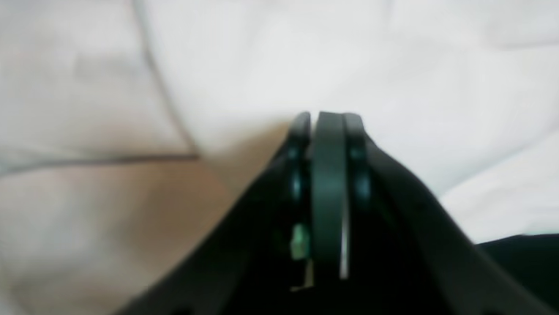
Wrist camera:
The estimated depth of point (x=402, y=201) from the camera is 7.8 cm.
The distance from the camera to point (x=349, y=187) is 9.0 cm.
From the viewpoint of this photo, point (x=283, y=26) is 17.8 cm away.
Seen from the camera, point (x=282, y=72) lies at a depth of 17.9 cm.
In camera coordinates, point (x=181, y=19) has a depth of 18.0 cm.
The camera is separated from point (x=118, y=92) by 18.7 cm.
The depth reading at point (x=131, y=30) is 18.4 cm.
